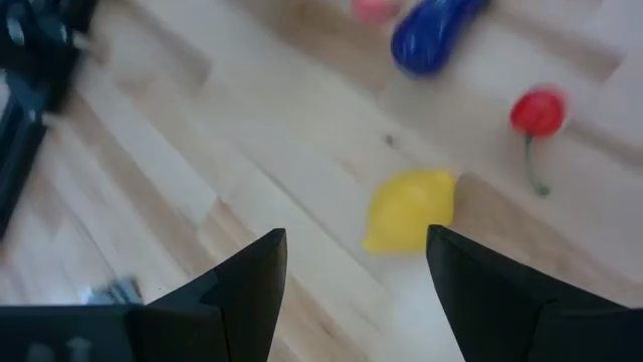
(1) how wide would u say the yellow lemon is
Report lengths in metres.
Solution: 0.046
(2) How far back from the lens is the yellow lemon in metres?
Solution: 0.170
